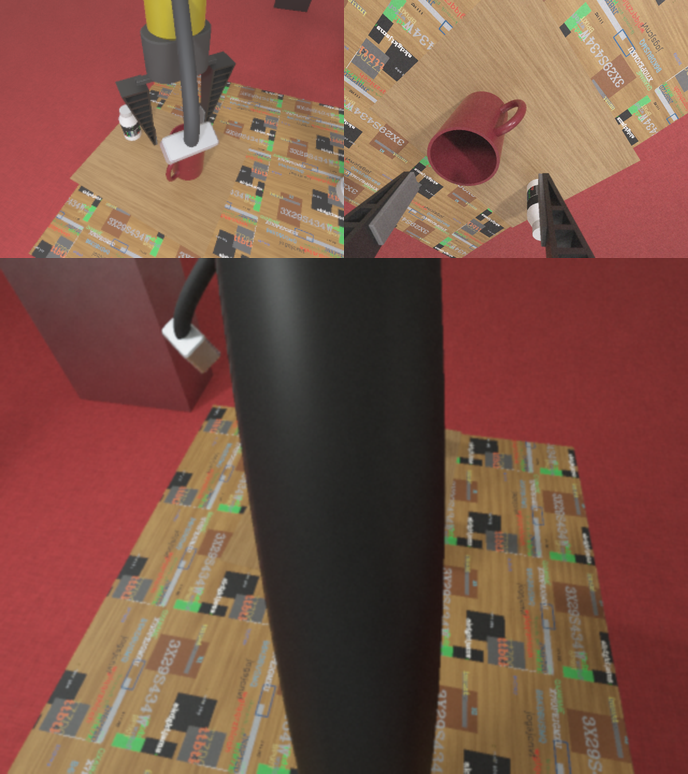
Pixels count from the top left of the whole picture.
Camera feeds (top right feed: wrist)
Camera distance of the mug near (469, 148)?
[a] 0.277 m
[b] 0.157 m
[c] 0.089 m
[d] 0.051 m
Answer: a
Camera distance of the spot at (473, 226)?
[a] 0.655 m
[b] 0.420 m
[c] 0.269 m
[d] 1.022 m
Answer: b
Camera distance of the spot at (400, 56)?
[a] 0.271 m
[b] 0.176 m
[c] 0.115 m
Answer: a
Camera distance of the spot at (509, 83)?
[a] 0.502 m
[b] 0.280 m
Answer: b
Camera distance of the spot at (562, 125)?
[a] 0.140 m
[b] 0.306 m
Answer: b
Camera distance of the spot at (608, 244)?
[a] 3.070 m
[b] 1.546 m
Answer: b
